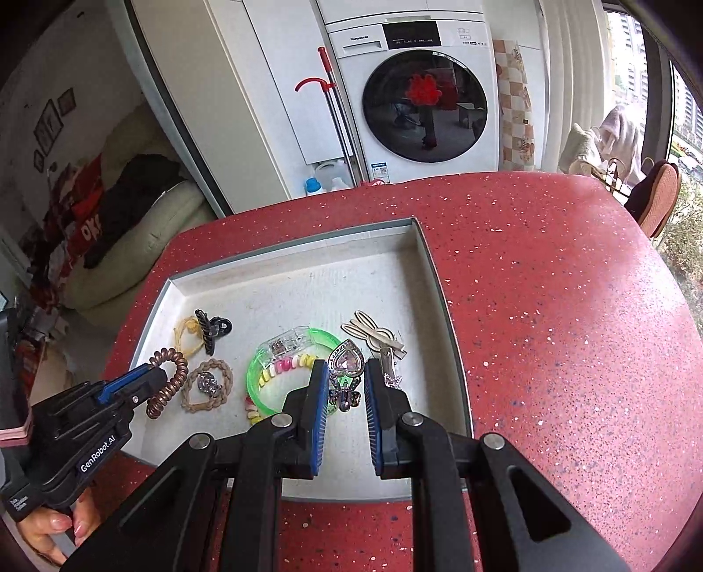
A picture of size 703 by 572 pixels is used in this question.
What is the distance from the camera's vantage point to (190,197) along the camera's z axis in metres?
0.870

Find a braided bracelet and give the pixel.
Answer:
(207,383)

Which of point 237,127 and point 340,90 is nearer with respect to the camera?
point 237,127

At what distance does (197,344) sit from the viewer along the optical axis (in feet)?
0.796

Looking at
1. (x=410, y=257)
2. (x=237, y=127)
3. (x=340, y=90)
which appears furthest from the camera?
(x=340, y=90)

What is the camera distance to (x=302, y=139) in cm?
101.2

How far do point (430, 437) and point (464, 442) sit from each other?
0.043ft

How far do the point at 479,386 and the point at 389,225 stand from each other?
0.497 ft

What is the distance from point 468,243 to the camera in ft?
0.780

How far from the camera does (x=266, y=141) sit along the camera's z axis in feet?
2.458

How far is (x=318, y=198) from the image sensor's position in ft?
1.184

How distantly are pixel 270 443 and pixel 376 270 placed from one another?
7.61 inches

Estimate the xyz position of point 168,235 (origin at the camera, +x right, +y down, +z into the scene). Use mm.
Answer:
(-587, -218, 746)

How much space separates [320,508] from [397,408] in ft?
0.370

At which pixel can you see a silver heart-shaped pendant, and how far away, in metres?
(346, 357), 0.130 metres

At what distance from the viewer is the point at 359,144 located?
3.154 feet

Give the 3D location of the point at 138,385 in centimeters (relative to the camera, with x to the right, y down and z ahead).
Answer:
(-14.8, 6.1, 14.6)

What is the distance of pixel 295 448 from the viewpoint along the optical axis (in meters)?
0.069

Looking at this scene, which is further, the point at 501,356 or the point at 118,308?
the point at 118,308

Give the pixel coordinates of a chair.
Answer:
(659, 194)

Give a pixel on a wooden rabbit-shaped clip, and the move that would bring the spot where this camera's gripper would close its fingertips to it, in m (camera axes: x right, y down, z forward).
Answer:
[374, 335], offset (0.021, -0.011, 0.068)
